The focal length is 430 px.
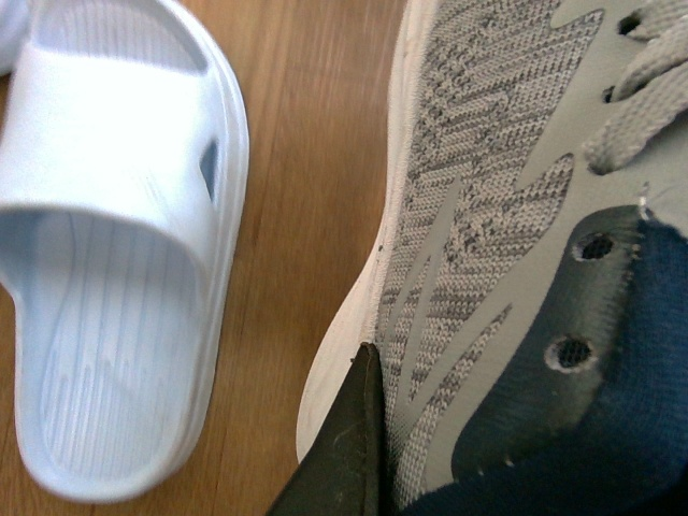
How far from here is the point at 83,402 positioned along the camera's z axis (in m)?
0.186

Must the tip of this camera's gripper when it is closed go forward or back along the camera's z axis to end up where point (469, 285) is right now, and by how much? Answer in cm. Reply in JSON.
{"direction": "back", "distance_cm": 3.2}

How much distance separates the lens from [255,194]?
204 mm

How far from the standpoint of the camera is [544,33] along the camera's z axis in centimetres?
7.5

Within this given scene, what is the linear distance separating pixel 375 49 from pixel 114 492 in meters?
0.236

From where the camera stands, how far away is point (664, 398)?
0.044m

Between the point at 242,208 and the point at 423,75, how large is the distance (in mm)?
122

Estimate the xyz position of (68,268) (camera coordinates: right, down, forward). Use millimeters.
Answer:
(-121, 2, 187)

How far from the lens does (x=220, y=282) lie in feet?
0.640

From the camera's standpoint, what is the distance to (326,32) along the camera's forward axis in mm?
212

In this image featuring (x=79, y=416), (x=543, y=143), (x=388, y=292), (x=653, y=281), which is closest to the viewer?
(x=653, y=281)

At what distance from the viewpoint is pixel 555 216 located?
6.1cm

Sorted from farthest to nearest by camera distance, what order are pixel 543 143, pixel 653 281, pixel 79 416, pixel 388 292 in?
pixel 79 416 > pixel 388 292 > pixel 543 143 > pixel 653 281

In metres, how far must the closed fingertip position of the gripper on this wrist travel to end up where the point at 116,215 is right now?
0.112

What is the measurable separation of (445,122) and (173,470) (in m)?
0.187

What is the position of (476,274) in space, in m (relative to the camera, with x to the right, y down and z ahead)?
(0.021, 0.002, 0.069)

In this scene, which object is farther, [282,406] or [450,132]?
[282,406]

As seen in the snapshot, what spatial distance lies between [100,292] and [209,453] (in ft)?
0.292

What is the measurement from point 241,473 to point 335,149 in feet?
0.531

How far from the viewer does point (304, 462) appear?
0.064m

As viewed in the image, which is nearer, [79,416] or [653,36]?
[653,36]

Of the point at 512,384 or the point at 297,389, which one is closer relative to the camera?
the point at 512,384

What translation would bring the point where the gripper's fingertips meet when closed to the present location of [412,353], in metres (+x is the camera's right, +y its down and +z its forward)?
(0.003, -0.006, -0.026)

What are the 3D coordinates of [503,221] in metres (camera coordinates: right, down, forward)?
(0.025, -0.007, 0.068)

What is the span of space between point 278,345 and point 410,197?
131mm

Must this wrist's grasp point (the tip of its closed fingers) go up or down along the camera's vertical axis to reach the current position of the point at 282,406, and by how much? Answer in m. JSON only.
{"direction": "down", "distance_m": 0.048}

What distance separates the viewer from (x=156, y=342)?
0.189 m
